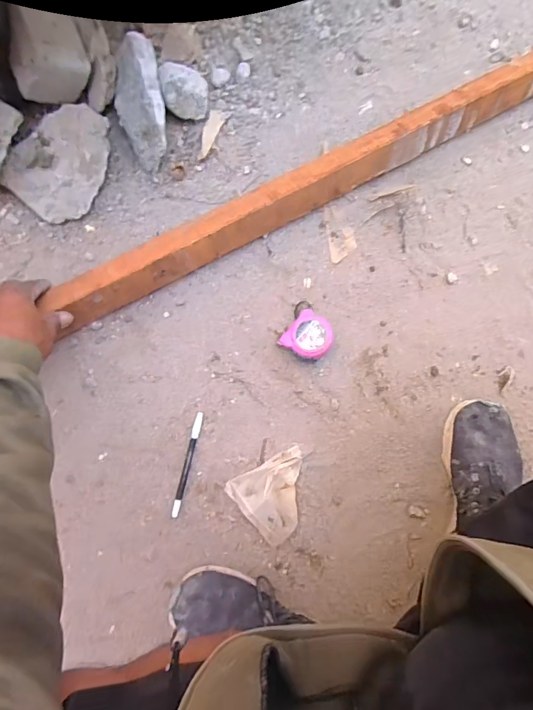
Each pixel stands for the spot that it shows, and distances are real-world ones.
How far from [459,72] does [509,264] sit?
13.41 inches

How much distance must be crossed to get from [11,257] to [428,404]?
656mm

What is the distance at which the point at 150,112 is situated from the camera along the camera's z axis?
569 mm

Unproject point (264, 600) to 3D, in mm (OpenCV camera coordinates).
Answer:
(-3, 324, 547)

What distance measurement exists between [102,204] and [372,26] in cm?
53.8

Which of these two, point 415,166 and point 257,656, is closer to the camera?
point 257,656

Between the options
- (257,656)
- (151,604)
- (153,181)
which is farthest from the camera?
(153,181)

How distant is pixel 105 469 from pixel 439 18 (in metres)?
0.908

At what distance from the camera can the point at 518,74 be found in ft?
2.084

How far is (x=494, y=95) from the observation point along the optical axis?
2.094 ft

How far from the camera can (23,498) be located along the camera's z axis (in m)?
0.303

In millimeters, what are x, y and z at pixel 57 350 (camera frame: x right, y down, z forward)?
(-293, -6, 580)

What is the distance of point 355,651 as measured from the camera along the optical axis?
0.303 meters

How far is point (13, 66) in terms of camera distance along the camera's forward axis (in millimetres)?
566

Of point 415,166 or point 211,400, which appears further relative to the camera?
point 415,166

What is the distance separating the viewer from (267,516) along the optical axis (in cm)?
58.7

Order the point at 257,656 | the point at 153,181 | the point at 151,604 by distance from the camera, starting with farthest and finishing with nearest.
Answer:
1. the point at 153,181
2. the point at 151,604
3. the point at 257,656

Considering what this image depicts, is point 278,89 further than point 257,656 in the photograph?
Yes

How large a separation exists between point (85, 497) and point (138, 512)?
7.6 cm

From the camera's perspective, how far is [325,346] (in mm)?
596

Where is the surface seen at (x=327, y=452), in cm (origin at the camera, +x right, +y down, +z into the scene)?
(9.0, 14.4, 61.0)

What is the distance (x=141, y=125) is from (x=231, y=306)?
281 mm

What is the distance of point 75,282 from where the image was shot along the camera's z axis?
0.554m
